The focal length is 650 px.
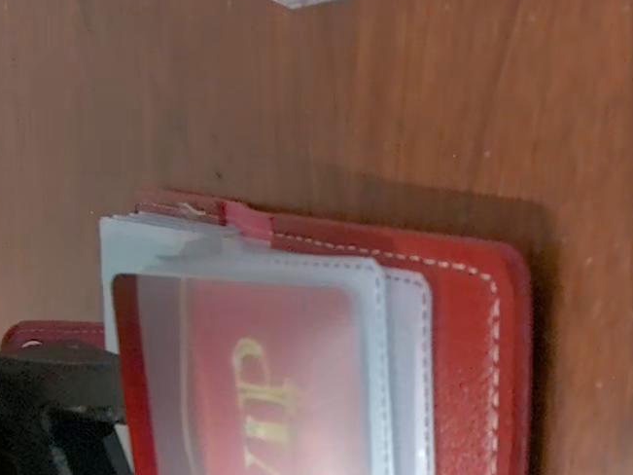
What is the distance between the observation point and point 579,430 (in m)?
0.078

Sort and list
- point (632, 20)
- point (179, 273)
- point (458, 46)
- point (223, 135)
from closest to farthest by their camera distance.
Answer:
point (632, 20) < point (458, 46) < point (179, 273) < point (223, 135)

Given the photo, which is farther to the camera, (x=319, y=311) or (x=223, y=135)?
(x=223, y=135)

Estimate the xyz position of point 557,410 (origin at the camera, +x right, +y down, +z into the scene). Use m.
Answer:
(0.032, 0.022, 0.081)

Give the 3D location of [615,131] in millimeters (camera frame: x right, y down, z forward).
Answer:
(36, -12, 74)

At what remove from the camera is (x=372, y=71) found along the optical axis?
11.7cm

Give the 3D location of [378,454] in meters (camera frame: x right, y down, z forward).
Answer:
(0.009, 0.030, 0.096)

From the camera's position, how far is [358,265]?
99 millimetres

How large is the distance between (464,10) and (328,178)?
4.4cm

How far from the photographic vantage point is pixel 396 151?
112 millimetres

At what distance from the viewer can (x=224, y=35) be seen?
16.9 cm

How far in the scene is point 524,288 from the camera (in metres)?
0.082

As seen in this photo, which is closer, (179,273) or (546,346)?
(546,346)

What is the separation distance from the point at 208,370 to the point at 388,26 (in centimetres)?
6.2

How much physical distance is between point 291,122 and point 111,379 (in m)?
0.059

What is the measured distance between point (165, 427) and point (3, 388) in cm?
5.0

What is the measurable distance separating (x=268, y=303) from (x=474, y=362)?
0.037m

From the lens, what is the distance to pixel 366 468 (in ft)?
0.321

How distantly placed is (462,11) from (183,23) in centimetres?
11.0

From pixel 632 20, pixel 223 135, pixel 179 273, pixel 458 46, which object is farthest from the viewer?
pixel 223 135

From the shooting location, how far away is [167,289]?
0.124m

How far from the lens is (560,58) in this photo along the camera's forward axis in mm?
81

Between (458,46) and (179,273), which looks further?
(179,273)
